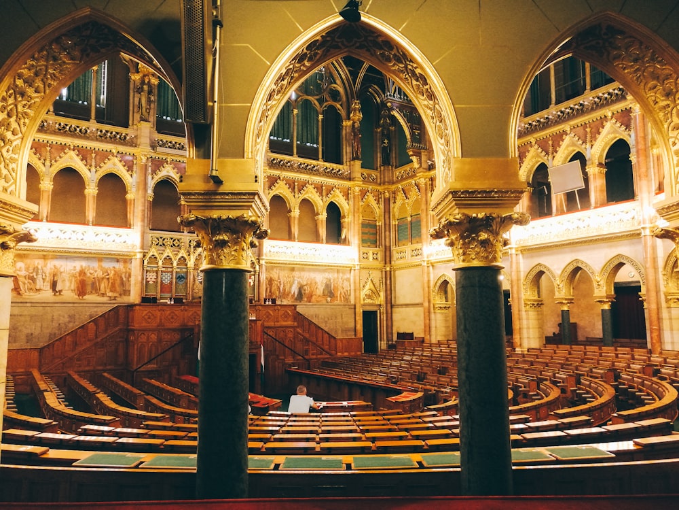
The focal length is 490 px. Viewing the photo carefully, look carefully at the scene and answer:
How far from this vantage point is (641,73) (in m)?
5.02

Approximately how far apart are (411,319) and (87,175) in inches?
522

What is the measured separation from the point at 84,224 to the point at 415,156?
12.4m

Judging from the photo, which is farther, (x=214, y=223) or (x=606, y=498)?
(x=214, y=223)

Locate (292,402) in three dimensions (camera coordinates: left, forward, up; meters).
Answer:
(0.75, 7.93, -2.37)

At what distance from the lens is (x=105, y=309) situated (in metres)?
15.9

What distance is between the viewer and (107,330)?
1396cm

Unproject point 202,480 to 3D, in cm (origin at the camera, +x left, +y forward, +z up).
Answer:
(109, 396, -180)

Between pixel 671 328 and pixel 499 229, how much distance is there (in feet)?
37.4

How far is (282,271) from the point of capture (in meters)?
19.1

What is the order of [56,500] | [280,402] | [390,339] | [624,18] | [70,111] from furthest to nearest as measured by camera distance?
[390,339] > [70,111] > [280,402] > [624,18] > [56,500]

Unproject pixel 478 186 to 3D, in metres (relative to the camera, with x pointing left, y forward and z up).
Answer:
(-1.25, 4.45, 0.61)

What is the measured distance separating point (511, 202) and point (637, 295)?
56.2ft

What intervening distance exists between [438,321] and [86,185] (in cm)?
1365

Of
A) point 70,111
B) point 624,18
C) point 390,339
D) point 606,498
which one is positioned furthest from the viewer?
point 390,339

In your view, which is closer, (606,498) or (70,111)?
(606,498)

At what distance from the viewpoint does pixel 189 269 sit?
56.9ft

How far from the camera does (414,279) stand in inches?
813

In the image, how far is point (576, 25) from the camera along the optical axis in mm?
4559

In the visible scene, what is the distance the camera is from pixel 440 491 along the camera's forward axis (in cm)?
402

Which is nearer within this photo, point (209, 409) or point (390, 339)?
point (209, 409)

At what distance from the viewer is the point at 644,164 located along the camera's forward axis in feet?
44.9

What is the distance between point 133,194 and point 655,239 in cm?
1610
